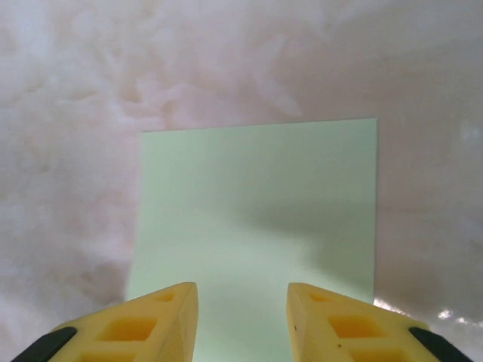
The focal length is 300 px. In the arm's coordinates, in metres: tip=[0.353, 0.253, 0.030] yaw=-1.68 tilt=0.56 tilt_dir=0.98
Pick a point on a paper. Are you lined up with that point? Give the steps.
Paper: pixel (250, 210)
Going straight down, the gripper lands at: (271, 267)
Error right in the picture ≈ -0.008 m
Error up in the picture ≈ 0.021 m
Picture right, in the arm's axes = (cos(yaw), sin(yaw)) = (cos(-1.68), sin(-1.68)) = (-0.109, -0.994)
Picture up, in the arm's axes = (-sin(yaw), cos(yaw)) = (0.994, -0.109)
Move = error right × picture right + error up × picture up = -0.008 × (-0.109, -0.994) + 0.021 × (0.994, -0.109) = (0.022, 0.006) m
New position = tip + move = (0.353, 0.253) + (0.022, 0.006) = (0.375, 0.259) m
Length of the move = √(0.022² + 0.006²) = 0.023 m
Lined up (within 0.02 m)? 0.023 ≥ 0.02, so no
